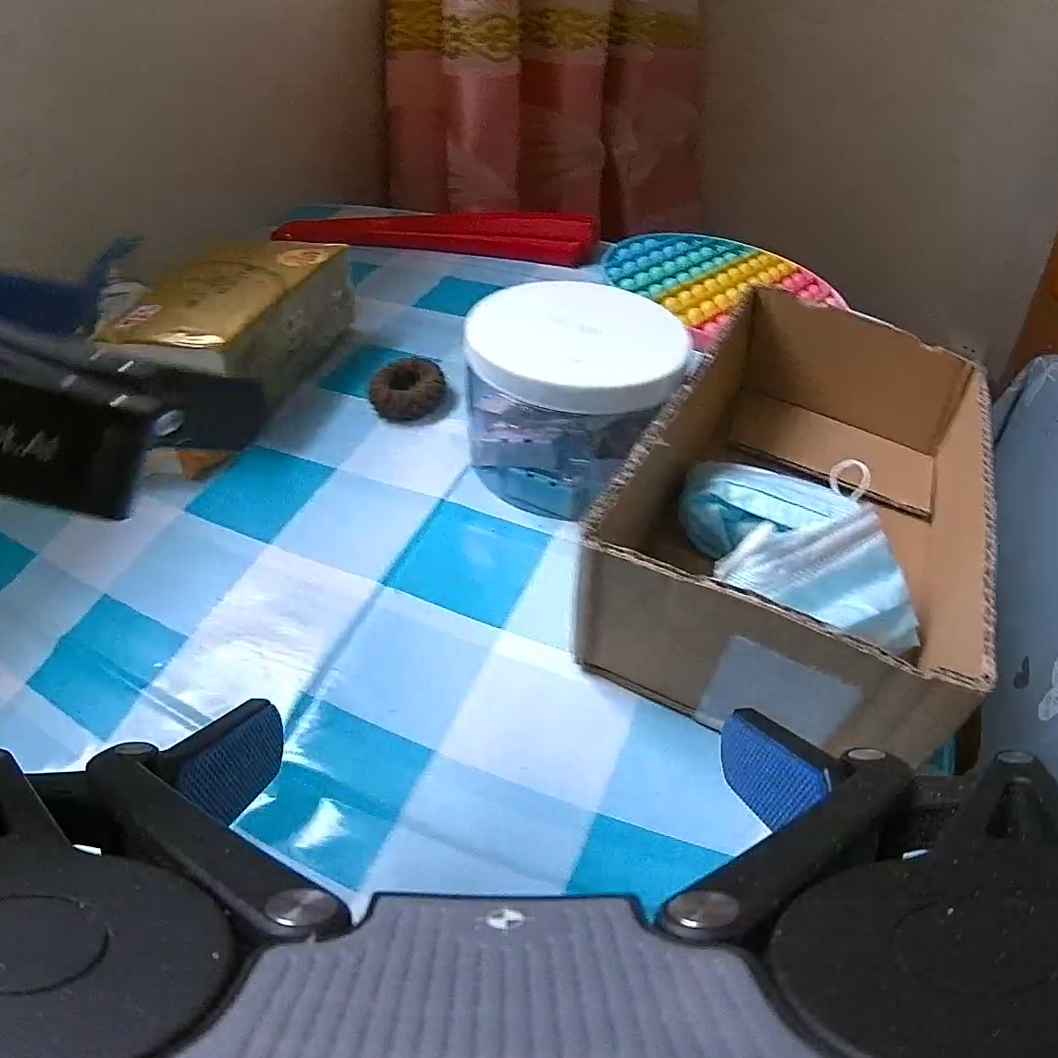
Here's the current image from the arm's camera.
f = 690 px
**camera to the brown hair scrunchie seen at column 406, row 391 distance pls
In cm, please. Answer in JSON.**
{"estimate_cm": 34.5}

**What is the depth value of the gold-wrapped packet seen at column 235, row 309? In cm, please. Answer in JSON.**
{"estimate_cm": 31.9}

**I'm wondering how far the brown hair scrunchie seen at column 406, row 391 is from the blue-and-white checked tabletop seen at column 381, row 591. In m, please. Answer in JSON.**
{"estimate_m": 0.123}

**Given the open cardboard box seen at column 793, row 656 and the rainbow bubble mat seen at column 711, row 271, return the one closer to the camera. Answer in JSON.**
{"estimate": "open cardboard box"}

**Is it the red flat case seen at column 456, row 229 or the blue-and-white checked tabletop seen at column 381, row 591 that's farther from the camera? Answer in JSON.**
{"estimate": "red flat case"}

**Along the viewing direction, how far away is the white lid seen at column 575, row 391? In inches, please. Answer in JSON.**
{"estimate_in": 10.2}

